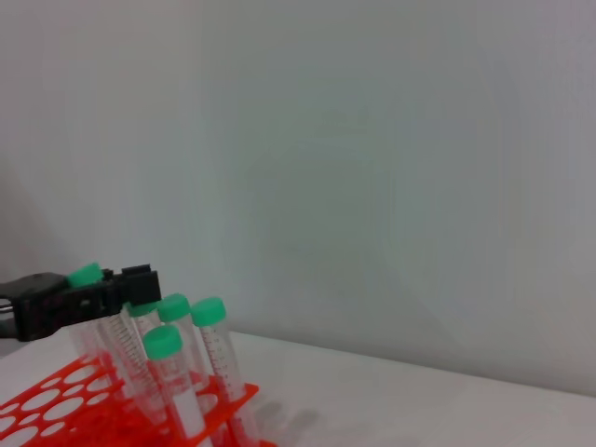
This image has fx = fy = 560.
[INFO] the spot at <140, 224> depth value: 0.587 m
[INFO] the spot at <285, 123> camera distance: 0.429 m
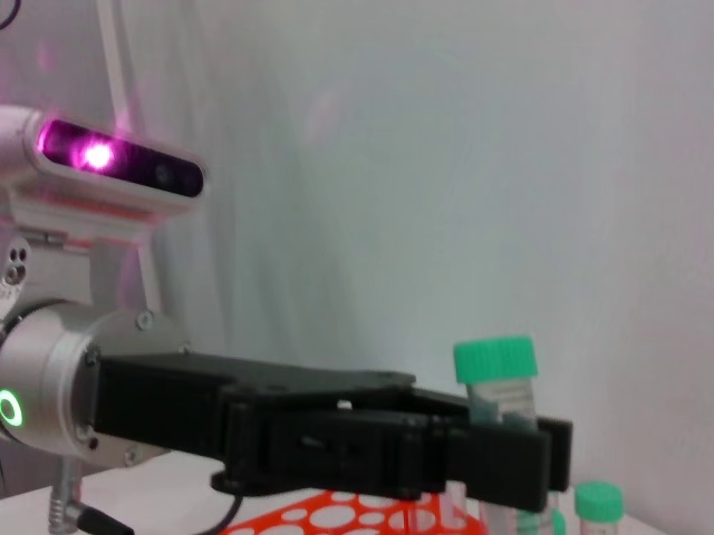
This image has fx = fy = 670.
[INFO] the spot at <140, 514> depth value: 0.562 m
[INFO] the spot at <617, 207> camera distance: 0.448 m
